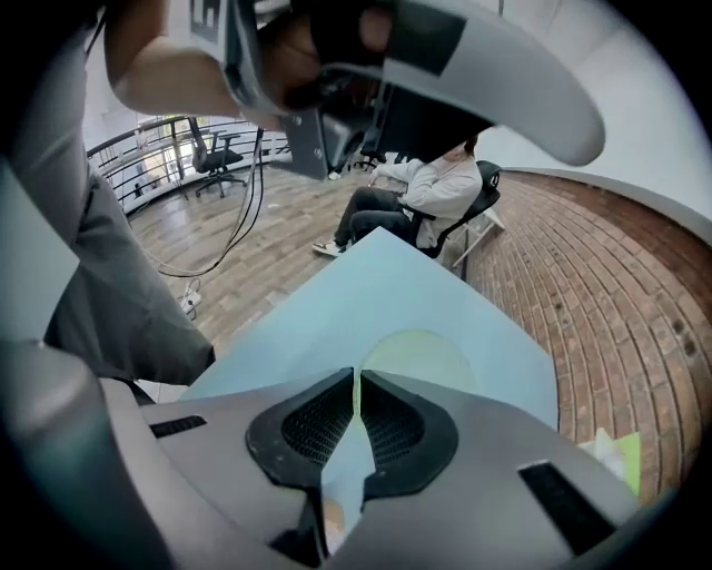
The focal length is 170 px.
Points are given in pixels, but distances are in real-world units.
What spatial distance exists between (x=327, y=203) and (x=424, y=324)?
2.179 meters

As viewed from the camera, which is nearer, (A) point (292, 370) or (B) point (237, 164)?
(A) point (292, 370)

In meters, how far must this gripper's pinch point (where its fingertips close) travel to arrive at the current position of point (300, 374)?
0.160

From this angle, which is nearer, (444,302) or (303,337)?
(303,337)

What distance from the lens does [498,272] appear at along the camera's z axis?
116.1 cm

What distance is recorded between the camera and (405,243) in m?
0.494

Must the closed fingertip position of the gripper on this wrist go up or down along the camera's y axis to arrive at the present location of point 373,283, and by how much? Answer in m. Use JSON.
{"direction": "up", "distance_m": 0.067}

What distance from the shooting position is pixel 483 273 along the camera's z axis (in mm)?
1423

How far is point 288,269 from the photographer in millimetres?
1283

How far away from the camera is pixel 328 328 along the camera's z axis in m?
0.281

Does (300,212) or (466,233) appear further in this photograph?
(466,233)

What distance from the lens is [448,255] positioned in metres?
2.091

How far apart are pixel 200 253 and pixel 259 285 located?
0.692m

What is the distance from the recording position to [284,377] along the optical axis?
219 millimetres

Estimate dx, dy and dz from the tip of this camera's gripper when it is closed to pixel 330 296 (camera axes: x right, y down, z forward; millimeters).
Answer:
(-42, -40, 211)

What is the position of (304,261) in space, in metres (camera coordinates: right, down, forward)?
(-0.444, -0.243, 1.381)

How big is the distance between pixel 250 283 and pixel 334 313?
1.117 m

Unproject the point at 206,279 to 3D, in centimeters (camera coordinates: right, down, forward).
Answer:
(-114.3, -7.6, 103.6)

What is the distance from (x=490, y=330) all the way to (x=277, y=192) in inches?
100.29

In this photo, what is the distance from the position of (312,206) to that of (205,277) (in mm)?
1425

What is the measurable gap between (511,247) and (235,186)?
3256 millimetres

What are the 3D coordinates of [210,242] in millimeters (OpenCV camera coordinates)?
(-1325, -434, 1226)

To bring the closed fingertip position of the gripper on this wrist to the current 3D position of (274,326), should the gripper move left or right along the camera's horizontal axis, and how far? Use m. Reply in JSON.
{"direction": "left", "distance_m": 0.128}

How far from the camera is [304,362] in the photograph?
240 mm

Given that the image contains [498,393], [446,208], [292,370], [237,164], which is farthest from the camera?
[237,164]

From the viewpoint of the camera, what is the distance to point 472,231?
1592mm

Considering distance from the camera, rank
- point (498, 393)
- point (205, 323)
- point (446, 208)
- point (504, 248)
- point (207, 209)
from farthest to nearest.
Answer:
point (207, 209)
point (504, 248)
point (205, 323)
point (446, 208)
point (498, 393)
